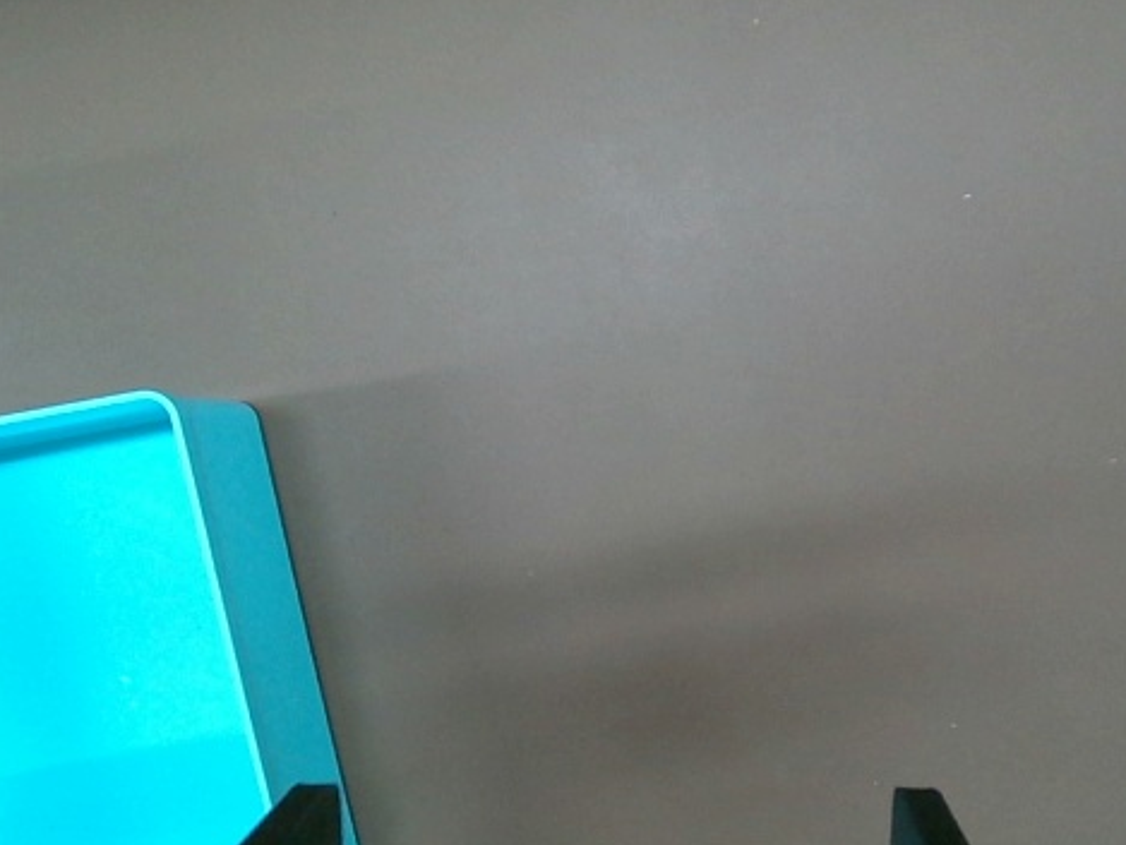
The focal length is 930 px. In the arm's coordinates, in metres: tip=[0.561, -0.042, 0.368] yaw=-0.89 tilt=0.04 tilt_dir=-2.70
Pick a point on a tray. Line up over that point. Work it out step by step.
Tray: at (238, 512)
Going straight down, the gripper lands at: (668, 478)
Error right in the picture ≈ -0.218 m
Error up in the picture ≈ -0.005 m
Picture right, in the arm's axes = (cos(yaw), sin(yaw)) = (cos(-0.89), sin(-0.89)) = (0.629, -0.777)
Picture up, in the arm's axes = (-sin(yaw), cos(yaw)) = (0.777, 0.629)
Move = error right × picture right + error up × picture up = -0.218 × (0.629, -0.777) + (-0.005) × (0.777, 0.629) = (-0.141, 0.166) m
Goal = tip + move = (0.561, -0.042) + (-0.141, 0.166) = (0.420, 0.124) m
Length of the move = √((-0.141)² + 0.166²) = 0.218 m
Lined up to begin with (within 0.02 m)? 0.218 ≥ 0.02, so no
